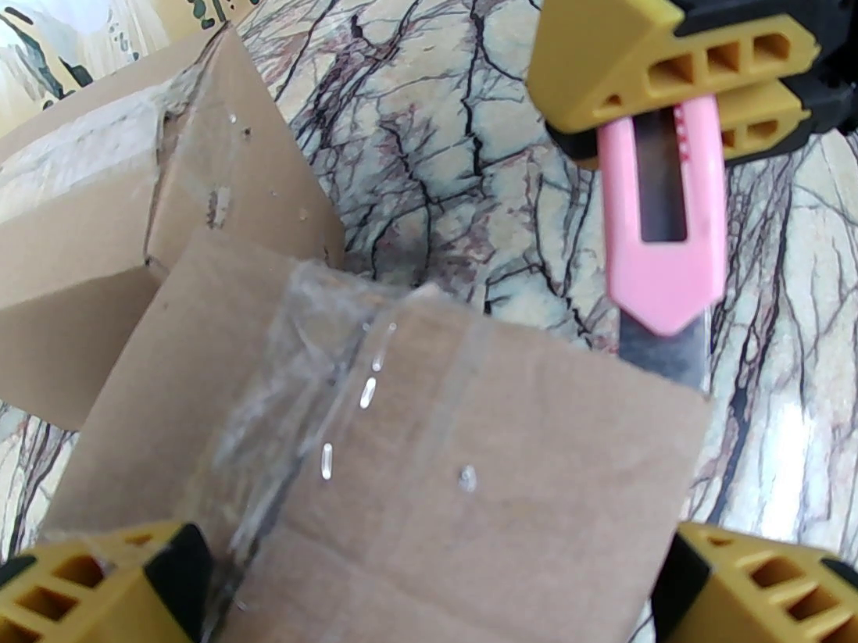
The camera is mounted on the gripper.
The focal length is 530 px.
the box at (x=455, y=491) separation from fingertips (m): 0.020
